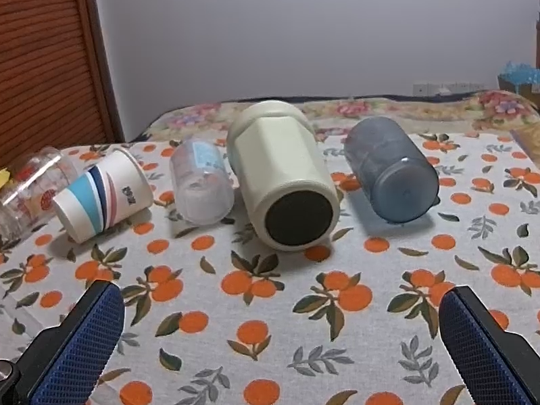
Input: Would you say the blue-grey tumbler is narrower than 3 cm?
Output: Nope
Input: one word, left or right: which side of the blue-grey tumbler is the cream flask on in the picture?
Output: Left
